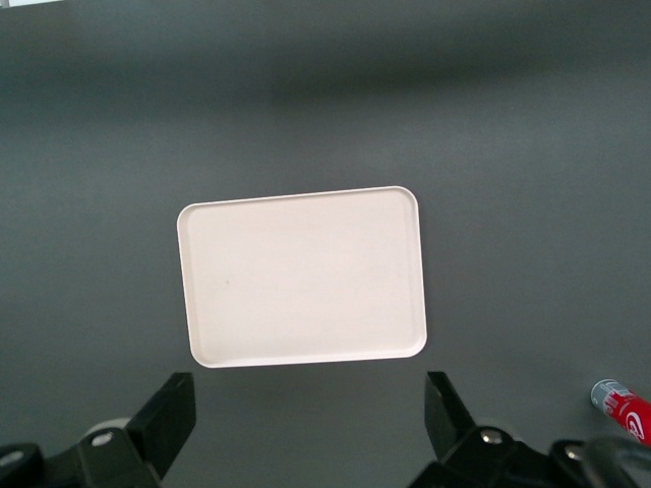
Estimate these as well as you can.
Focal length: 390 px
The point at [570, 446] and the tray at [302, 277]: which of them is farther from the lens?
tray at [302, 277]
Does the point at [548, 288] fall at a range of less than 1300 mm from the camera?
Yes.
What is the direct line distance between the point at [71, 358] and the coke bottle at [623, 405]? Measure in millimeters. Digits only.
856
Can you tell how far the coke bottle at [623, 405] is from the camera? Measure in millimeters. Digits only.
547
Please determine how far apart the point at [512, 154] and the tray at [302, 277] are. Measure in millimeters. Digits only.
374
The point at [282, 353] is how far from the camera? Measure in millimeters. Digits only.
634
